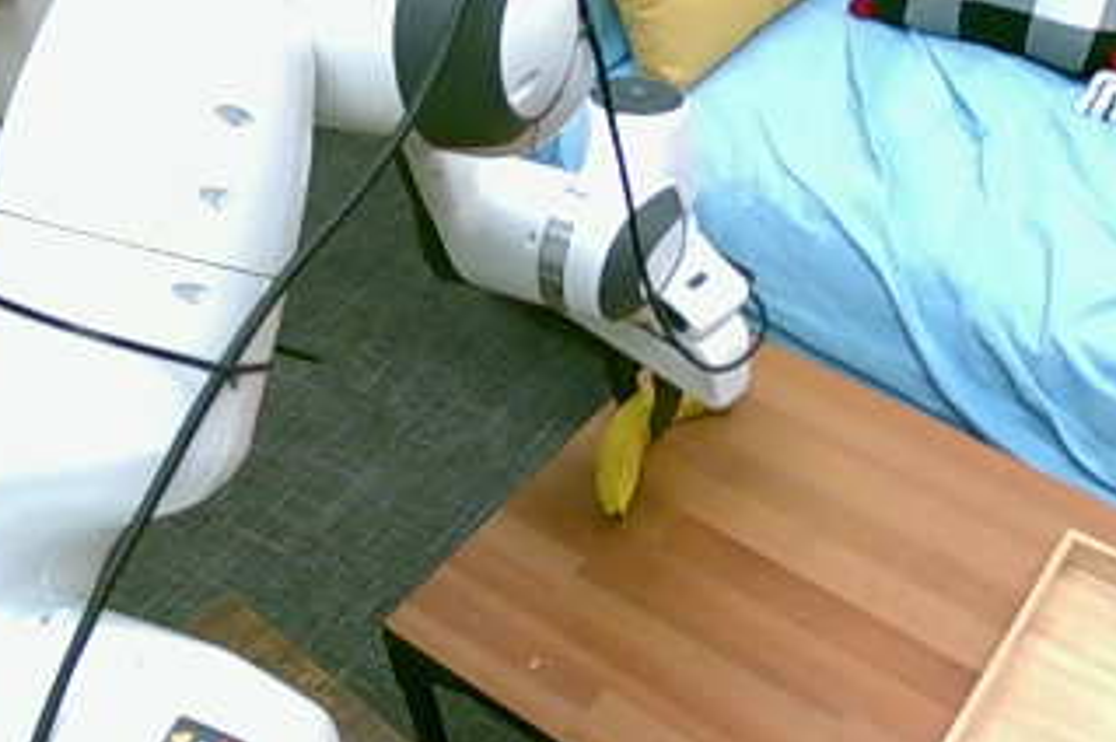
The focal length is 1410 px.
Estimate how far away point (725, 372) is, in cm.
110.7
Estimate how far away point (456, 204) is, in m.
0.93
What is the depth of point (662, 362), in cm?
114.7
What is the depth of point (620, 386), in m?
1.23
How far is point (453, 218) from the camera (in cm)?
94.5
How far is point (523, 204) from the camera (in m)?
0.97
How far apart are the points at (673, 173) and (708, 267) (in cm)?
11.4
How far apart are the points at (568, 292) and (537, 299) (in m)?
0.03
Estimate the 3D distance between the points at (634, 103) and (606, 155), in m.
0.04
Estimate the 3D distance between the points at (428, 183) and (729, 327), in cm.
29.1
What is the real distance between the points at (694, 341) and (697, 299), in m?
0.03
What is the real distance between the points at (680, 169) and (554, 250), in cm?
11.7
